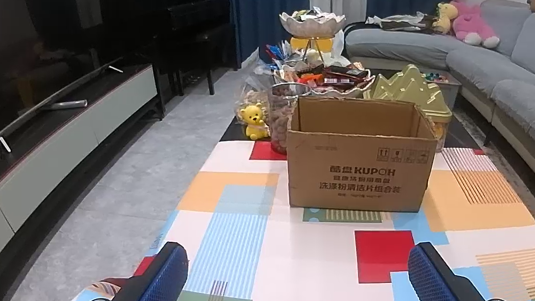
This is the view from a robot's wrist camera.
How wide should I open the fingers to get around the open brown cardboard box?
228 millimetres
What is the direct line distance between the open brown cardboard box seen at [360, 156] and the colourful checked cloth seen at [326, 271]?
177 millimetres
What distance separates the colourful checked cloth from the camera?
408 millimetres
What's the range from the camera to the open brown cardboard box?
445 millimetres
